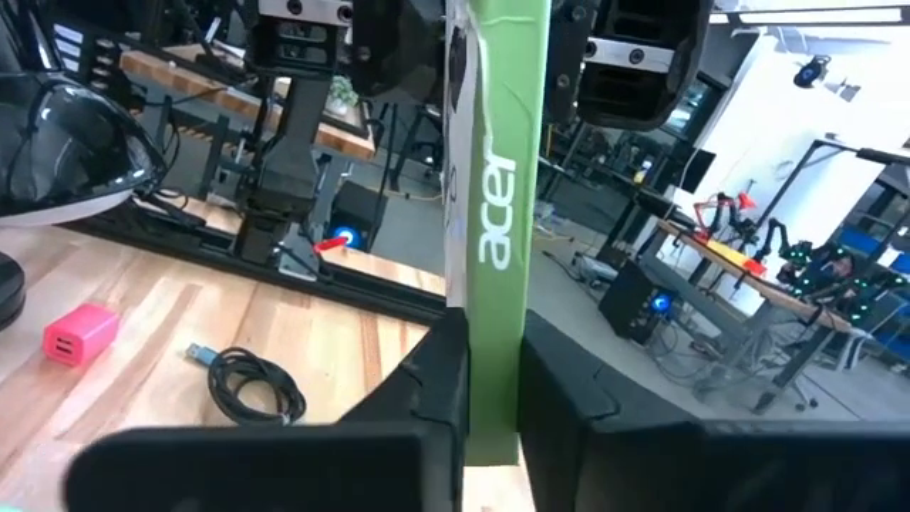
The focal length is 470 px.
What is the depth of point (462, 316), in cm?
10.0
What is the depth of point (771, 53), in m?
4.10
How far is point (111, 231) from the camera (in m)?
0.53
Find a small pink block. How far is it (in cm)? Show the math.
Location: (78, 339)
Edge pixels: (64, 316), (99, 354)
Span in the image = sqrt((99 - 64)^2 + (354 - 316)^2) = 52 px
Actual span: about 4.0 cm
Distance from the camera = focal length * actual span / span in the image = 470 * 4.0 / 52 = 36.2 cm
